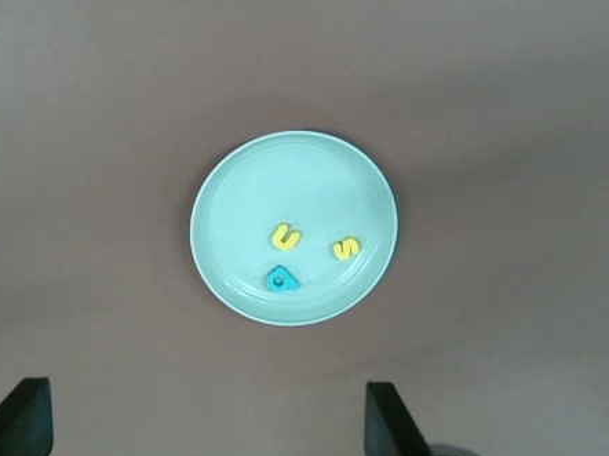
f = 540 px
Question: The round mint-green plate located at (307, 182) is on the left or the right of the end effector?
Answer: right

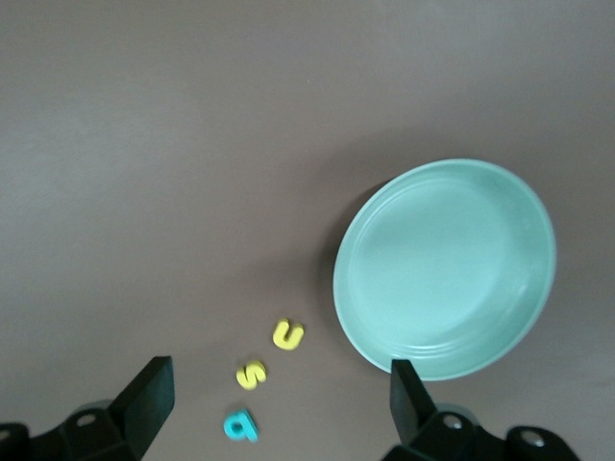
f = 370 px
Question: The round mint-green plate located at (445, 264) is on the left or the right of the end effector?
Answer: right

